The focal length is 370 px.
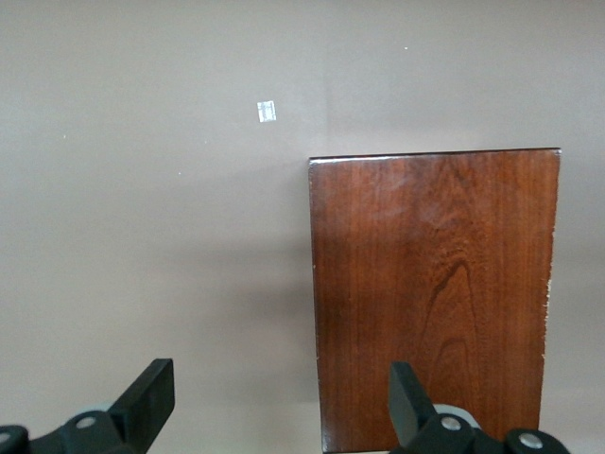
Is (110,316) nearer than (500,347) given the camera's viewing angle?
No

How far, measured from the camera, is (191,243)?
0.589 metres

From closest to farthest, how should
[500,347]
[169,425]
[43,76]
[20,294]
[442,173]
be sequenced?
1. [442,173]
2. [500,347]
3. [43,76]
4. [20,294]
5. [169,425]

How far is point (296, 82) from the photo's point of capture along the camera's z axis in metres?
0.548

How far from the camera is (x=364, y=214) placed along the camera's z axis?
1.230ft

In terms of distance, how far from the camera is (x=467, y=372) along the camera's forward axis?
411mm

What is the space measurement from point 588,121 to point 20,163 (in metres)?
0.885

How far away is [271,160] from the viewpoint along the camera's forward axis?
1.864 ft

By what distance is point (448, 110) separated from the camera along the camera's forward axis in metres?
0.559

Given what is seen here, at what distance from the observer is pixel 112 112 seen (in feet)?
1.806

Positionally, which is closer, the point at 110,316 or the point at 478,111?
the point at 478,111

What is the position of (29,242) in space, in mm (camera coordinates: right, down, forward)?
(-444, 18, 584)

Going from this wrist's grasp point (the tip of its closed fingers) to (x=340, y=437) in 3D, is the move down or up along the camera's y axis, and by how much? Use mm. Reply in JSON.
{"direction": "down", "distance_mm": 176}

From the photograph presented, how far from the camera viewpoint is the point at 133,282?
59.9 centimetres

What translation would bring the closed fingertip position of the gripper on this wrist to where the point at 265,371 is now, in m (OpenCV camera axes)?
(-0.059, 0.180, 0.467)

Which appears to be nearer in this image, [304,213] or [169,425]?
[304,213]

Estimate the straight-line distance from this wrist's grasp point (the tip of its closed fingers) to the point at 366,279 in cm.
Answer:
23.6

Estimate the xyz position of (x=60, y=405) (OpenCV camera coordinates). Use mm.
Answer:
(-429, 305, 637)

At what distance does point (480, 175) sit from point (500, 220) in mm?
53

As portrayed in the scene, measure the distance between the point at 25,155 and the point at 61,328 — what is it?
286mm

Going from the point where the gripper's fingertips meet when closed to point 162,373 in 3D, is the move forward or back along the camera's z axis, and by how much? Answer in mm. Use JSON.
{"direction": "back", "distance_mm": 25}

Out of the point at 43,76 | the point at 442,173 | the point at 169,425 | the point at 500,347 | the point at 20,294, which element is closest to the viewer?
the point at 442,173

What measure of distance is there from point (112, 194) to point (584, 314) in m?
0.812

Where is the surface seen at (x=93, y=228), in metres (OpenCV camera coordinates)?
(-0.340, -0.004, 0.582)

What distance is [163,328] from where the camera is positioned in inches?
24.19

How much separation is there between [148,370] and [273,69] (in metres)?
0.500

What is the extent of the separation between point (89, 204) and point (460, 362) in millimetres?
574
